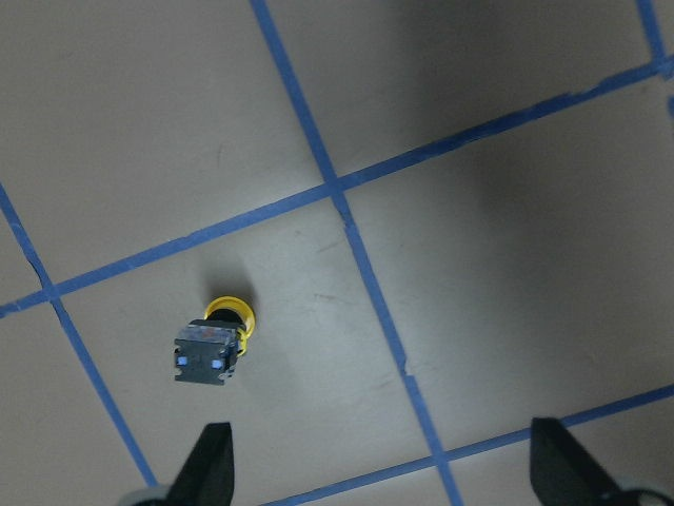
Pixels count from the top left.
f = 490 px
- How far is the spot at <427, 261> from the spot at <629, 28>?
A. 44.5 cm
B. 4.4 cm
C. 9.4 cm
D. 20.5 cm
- D
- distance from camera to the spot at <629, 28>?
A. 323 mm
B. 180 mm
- A
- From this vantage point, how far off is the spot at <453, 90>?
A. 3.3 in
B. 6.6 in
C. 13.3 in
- C
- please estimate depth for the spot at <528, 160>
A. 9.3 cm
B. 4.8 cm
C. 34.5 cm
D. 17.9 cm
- C
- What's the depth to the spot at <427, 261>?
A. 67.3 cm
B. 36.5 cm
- B
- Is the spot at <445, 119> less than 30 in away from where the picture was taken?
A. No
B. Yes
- B
